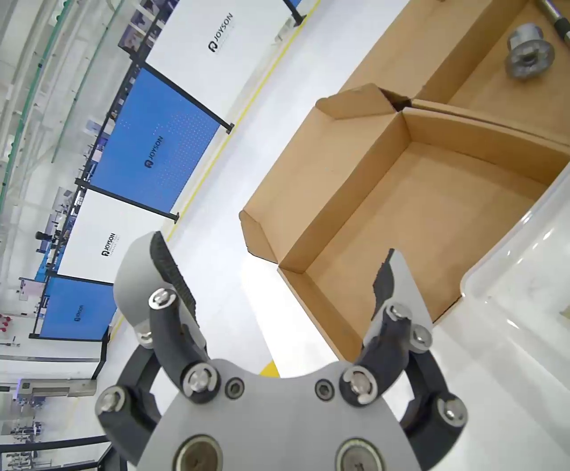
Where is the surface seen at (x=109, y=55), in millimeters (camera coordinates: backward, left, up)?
(-2424, 2097, 2301)

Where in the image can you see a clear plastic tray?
(512, 250)

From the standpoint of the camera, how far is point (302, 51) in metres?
2.093

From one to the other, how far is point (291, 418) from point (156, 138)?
3000 millimetres

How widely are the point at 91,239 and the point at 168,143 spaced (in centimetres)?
154.5

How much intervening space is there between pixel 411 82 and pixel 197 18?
8.741 ft

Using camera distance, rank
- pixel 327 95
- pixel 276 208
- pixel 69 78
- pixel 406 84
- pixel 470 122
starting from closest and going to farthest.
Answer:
pixel 470 122
pixel 406 84
pixel 276 208
pixel 327 95
pixel 69 78

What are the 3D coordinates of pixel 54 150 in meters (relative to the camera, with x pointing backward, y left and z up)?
(-2.691, 3.057, 1.226)

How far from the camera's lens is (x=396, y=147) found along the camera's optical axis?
346 millimetres

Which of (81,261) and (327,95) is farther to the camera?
(81,261)

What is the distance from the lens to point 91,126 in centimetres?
271.4

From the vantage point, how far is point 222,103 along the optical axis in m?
2.487

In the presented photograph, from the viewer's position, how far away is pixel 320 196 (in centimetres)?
37.6

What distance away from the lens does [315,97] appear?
171.0cm

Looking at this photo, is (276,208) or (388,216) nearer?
(388,216)

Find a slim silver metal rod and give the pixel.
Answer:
(554, 15)

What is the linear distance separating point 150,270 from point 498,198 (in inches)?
14.70

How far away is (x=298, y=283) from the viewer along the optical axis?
14.24 inches

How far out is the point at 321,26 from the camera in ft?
6.581
